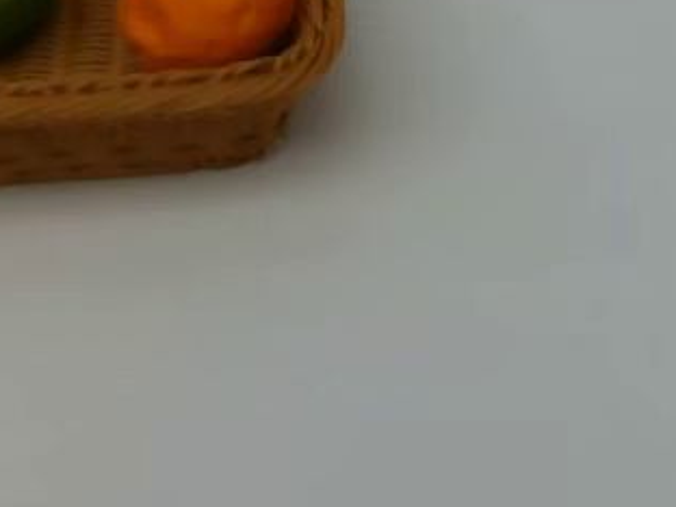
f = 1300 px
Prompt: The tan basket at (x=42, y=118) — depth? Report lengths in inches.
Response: 20 inches

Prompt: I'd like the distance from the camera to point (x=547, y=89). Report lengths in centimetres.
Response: 59 centimetres

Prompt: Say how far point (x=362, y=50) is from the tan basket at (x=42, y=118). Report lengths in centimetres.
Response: 18 centimetres

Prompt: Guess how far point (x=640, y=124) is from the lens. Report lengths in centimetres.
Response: 57 centimetres

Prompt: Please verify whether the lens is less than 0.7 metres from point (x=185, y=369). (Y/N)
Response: Y

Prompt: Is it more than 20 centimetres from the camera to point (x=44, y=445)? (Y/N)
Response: Y

